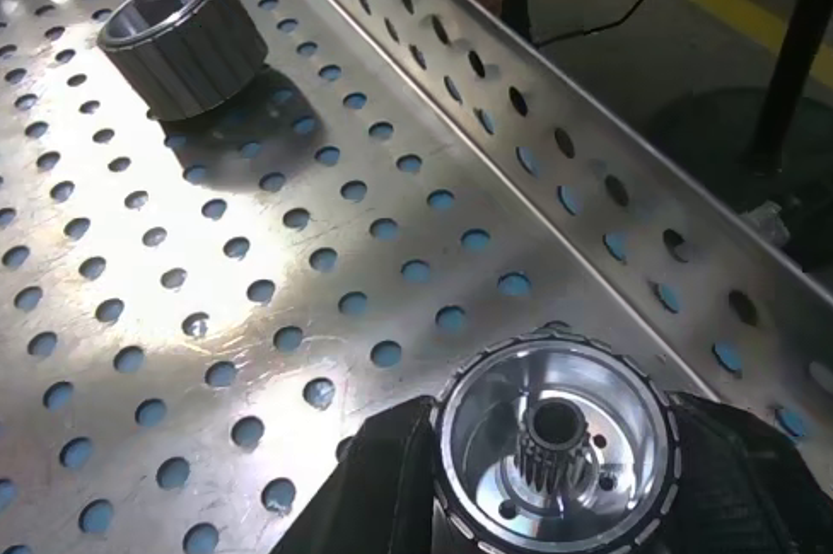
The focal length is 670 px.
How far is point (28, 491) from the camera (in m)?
0.12
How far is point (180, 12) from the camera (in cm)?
16.2
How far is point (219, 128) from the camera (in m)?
0.18
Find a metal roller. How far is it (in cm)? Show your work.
Pixel: (185, 43)
Opposite edges: (124, 77), (238, 1)
Span in pixels = √((238 − 124)² + (77 − 1)²) = 137 px
Real span ≈ 3.5 cm
Distance from the camera = focal length × real span / span in pixels = 670 × 3.5 / 137 = 17.1 cm
